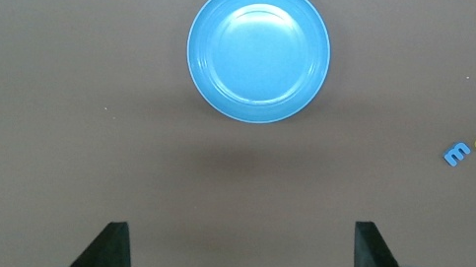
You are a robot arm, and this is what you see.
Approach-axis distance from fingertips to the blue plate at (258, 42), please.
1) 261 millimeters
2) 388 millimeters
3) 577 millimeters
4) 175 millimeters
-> 2) 388 millimeters
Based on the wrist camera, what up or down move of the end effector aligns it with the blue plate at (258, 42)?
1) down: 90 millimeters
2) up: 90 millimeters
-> 2) up: 90 millimeters
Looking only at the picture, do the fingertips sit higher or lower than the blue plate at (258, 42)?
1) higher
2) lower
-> 2) lower
